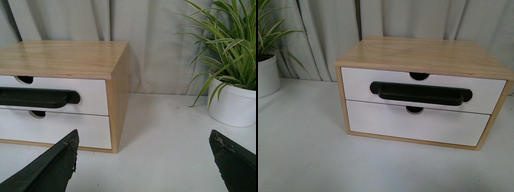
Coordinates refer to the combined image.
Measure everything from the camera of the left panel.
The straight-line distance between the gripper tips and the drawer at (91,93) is 8.4 in.
